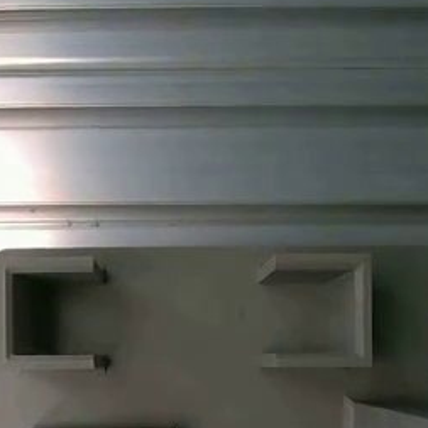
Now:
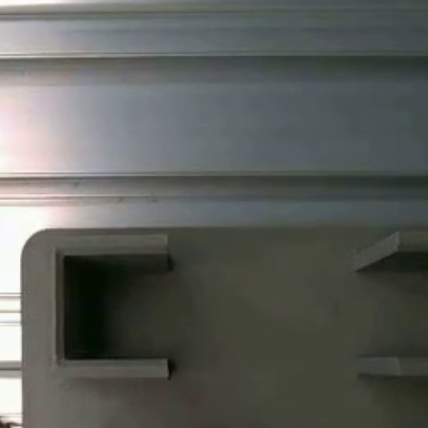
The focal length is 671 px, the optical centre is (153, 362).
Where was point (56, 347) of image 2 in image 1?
[6, 346]
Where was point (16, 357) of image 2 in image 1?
out of view
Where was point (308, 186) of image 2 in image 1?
[222, 213]
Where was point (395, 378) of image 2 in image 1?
[290, 370]
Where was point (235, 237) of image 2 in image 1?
[160, 256]
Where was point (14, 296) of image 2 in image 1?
out of view
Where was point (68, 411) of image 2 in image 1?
[24, 398]
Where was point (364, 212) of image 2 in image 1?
[268, 234]
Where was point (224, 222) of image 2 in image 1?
[152, 243]
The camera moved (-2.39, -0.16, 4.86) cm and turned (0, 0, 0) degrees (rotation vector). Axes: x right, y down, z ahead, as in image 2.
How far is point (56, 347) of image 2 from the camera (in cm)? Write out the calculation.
Match in image 1: (6, 346)
Lens distortion: small
Corrected for the turn = (6, 346) rotated by (0, 0, 0) degrees = (6, 346)
Disparity in x = 6 - 56 = -50 px
Pixels from centre = 6 - 153 = -147 px
Depth = (focal length × move right - pixels from centre × move ahead) / disparity = (671 × (-2.39) - (-147) × 4.86) / (-50) = (-1603.69 - (-714.42)) / (-50) = -889.27 / (-50) = 17.8 cm
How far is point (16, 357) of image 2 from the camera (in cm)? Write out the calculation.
Match in image 1: out of view, so can't triangulate
Depth ≈ 22.5 cm
